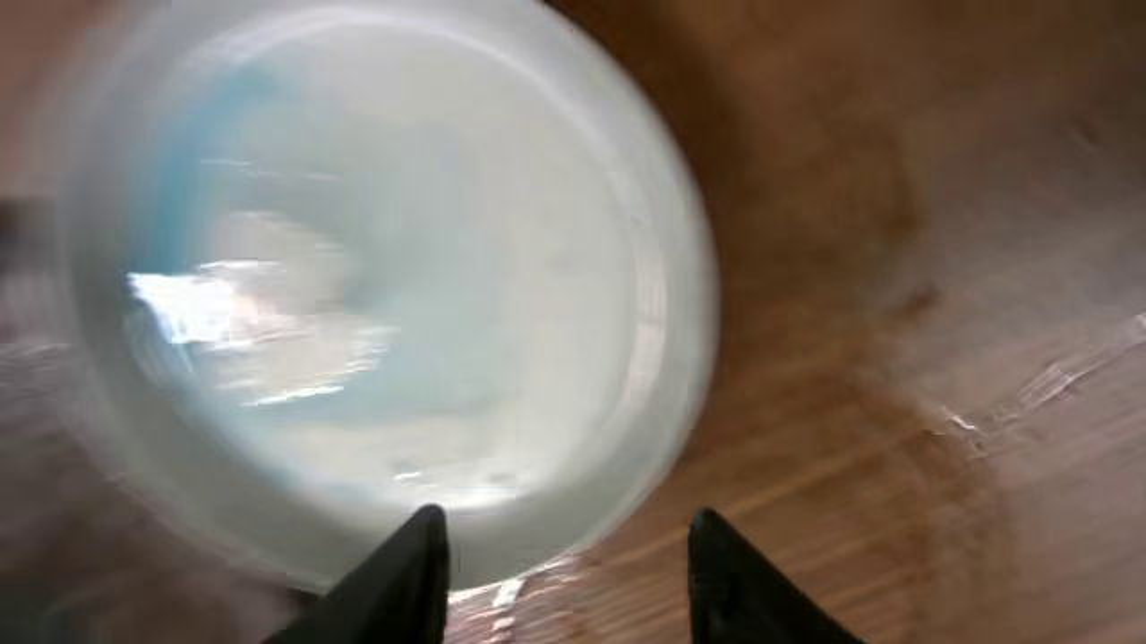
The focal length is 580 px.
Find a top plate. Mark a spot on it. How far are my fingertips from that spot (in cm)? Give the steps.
Where the fingertips would meet: at (566, 533), depth: about 9.5 cm
Top plate: at (378, 287), depth: about 18.2 cm
Forward = object depth - fingertip depth = 18.2 - 9.5 = 8.7 cm
Right of the fingertips: about -5.9 cm
Down from the fingertips: about -4.5 cm
Straight-line distance = sqrt(forward^2 + right^2 + down^2) = sqrt(8.7^2 + (-5.9)^2 + (-4.5)^2) = 11.4 cm
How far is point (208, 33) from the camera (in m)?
0.172
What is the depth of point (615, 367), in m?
0.183
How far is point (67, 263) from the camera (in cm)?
19.0
